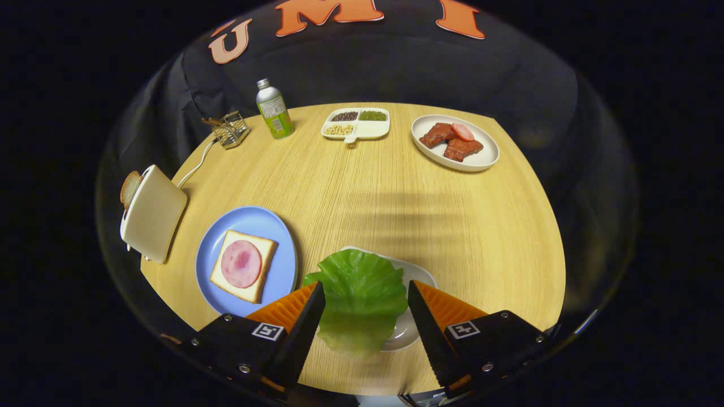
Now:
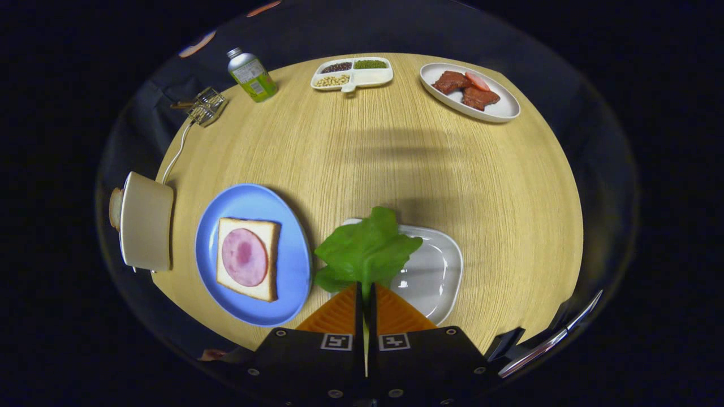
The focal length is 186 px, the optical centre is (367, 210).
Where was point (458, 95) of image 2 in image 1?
[442, 147]
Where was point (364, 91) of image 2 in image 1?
[363, 143]
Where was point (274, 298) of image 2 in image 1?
[257, 301]
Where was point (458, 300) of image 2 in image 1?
hidden
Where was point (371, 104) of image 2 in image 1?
[366, 155]
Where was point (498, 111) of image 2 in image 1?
[478, 160]
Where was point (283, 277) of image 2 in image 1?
[270, 285]
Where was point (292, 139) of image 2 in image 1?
[299, 178]
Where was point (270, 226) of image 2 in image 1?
[269, 243]
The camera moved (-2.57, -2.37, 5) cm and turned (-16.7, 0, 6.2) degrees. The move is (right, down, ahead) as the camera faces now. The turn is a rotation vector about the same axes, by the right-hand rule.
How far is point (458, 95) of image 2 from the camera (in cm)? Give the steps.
In image 1: (442, 147)
Lens distortion: too large to triangulate
Estimated depth ~ 24.2 cm
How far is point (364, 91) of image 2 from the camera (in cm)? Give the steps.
In image 1: (363, 143)
Lens distortion: too large to triangulate
Estimated depth ~ 26.3 cm
